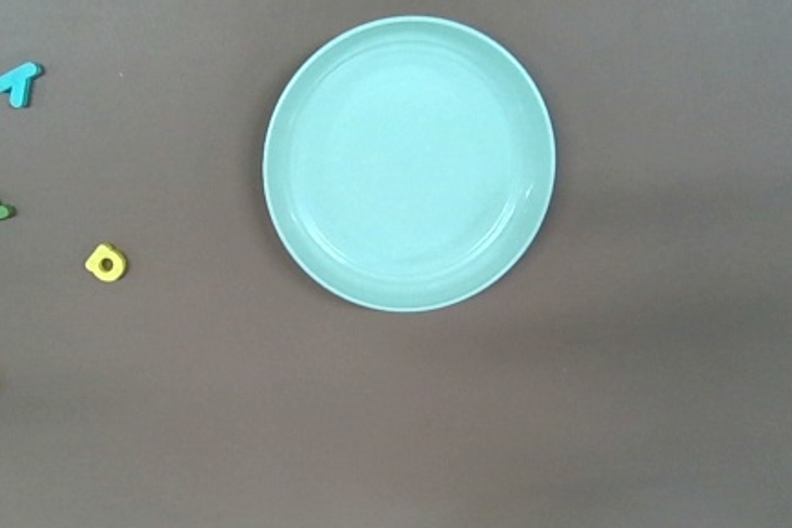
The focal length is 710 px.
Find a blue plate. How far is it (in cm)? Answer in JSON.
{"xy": [412, 142], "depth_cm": 49.1}
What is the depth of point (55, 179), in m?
0.508
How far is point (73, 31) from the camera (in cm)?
47.3
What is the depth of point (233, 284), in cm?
53.4
